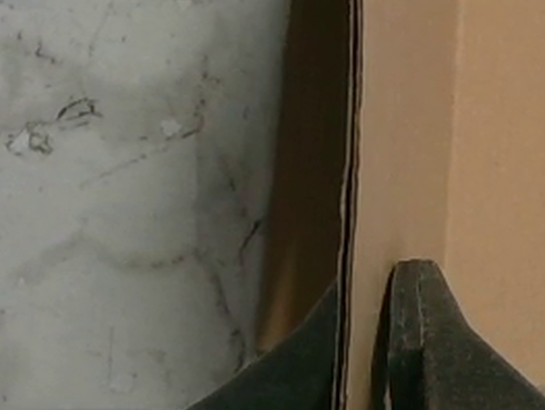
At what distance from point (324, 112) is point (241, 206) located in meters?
0.05

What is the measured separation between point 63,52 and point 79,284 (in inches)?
2.87

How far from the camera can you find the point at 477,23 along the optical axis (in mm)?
217

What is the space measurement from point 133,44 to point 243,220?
69 millimetres

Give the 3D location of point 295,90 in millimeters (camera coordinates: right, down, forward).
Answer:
(9, -42, 300)

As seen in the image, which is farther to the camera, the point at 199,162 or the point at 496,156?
the point at 199,162

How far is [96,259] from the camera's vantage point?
268mm

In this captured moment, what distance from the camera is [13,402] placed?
0.835 ft

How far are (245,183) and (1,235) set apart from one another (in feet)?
0.26

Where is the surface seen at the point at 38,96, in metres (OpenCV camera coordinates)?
(-0.070, -0.034, 0.266)

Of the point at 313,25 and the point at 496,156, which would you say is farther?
the point at 313,25

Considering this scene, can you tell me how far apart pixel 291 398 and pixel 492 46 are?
159mm

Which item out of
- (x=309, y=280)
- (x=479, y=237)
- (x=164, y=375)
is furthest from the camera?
(x=309, y=280)

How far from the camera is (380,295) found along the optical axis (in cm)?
12.6

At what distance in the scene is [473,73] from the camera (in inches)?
8.46

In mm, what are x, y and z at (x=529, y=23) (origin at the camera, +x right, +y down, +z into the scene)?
(73, -52, 224)

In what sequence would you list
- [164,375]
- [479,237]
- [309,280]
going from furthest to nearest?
[309,280] > [164,375] > [479,237]

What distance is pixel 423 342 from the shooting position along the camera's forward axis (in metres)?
0.10

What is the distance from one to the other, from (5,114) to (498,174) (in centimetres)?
14.9

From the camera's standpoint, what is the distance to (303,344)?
0.10m

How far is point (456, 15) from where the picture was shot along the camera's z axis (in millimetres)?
212

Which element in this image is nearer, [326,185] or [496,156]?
[496,156]

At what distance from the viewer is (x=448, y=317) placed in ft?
0.36
